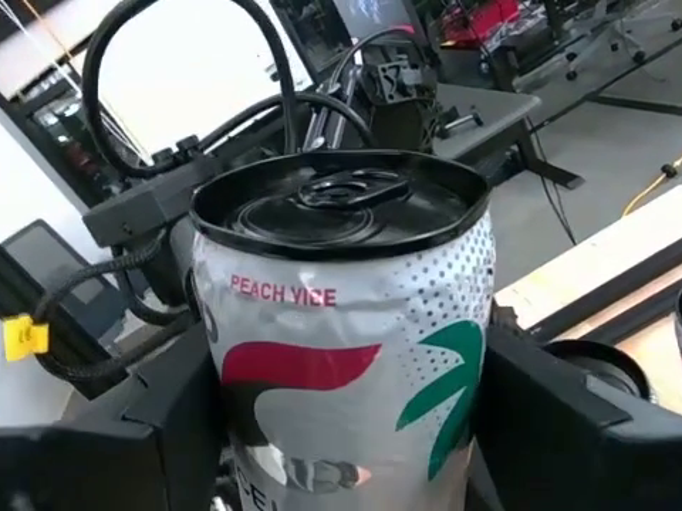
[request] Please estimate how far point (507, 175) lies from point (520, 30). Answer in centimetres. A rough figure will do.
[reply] Approximately 81cm.
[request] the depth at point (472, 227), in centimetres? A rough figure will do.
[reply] Approximately 7cm.
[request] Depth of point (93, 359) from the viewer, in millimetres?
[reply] Approximately 430mm.
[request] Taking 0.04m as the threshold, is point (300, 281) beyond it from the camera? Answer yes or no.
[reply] Yes.
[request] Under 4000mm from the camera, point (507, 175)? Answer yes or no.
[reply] Yes.
